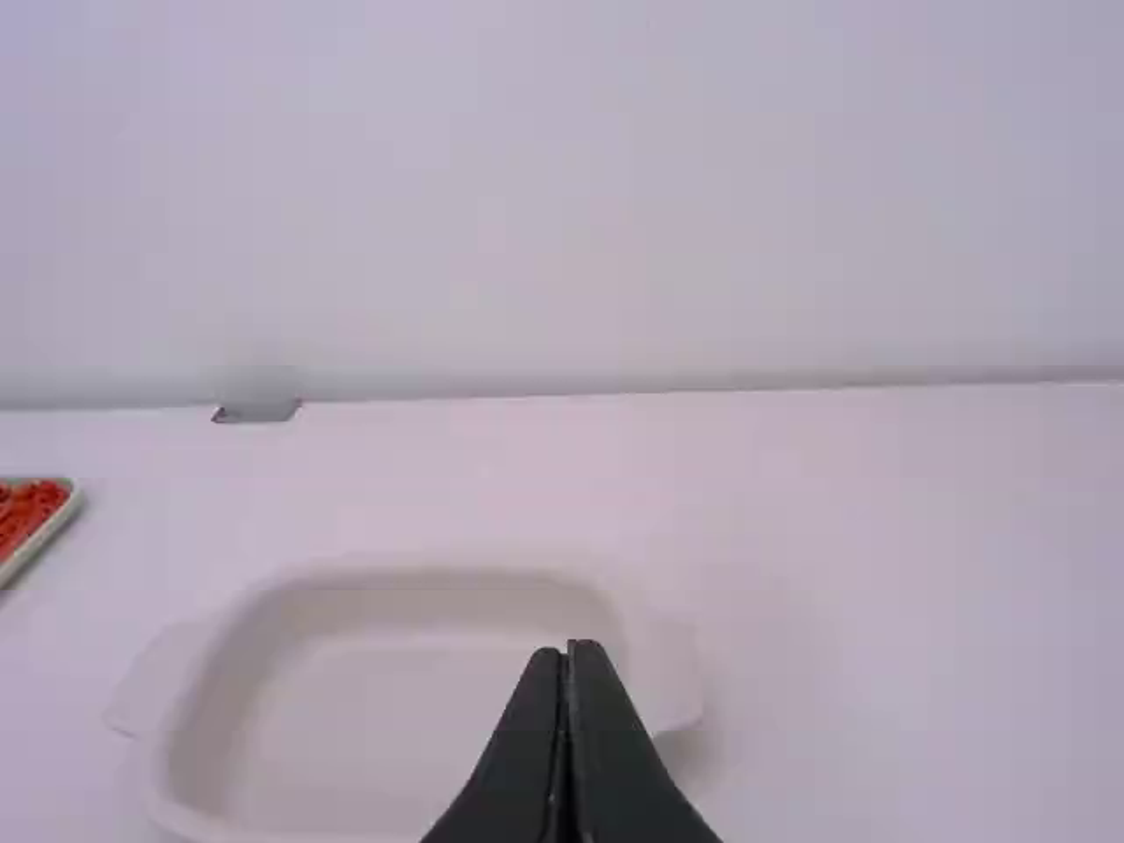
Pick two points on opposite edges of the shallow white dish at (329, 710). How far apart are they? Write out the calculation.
Actual size ≈ 20.6 cm
Opposite edges: (146, 793), (632, 588)
Apparent size = √((632 - 146)² + (793 - 588)²) = 527 px
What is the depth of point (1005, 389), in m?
0.58
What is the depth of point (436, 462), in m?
0.49
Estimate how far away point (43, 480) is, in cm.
46.2
